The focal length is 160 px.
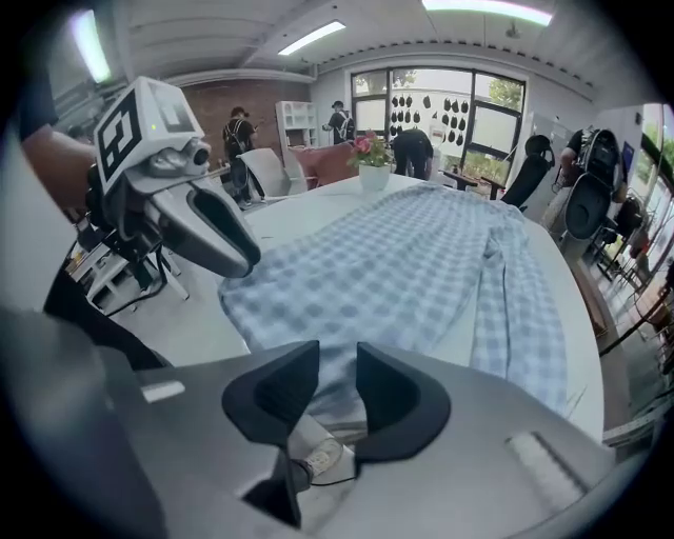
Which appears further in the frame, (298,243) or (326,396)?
(298,243)

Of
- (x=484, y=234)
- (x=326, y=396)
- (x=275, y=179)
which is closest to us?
(x=326, y=396)

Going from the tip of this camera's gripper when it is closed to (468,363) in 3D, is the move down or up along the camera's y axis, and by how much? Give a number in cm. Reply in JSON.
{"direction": "down", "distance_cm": 3.0}

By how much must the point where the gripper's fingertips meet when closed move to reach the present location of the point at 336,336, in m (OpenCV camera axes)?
(0.003, 0.007, 0.019)

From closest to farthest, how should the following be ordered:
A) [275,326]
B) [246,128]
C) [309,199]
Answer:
1. [275,326]
2. [309,199]
3. [246,128]

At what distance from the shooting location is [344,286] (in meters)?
0.17

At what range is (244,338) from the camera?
0.420 ft

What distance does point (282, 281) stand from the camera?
0.17 metres

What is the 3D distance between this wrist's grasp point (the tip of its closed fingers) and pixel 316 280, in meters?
0.08

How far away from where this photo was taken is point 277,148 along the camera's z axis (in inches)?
122.94

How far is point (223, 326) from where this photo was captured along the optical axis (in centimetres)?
14.1

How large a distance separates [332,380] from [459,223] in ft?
1.10

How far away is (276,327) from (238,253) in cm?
7.5

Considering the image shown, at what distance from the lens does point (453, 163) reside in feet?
8.07

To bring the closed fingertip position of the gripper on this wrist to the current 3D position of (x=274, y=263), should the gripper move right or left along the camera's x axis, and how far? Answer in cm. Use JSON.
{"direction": "left", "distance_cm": 7.9}

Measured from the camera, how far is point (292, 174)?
347.8 cm

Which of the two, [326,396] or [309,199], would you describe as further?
[309,199]

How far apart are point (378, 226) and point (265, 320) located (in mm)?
217

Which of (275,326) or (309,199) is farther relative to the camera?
(309,199)

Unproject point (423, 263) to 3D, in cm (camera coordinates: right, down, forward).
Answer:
(10.4, -0.1, 18.7)

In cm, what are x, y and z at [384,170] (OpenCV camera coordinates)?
(11.6, -25.3, 37.9)

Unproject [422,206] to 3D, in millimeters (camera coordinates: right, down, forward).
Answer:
(186, -133, 328)

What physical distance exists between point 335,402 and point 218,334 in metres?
0.14

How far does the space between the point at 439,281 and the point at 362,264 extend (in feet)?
0.30

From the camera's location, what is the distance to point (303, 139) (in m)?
3.34

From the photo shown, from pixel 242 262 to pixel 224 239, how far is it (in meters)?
0.03

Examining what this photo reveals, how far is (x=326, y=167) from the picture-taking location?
1104 millimetres
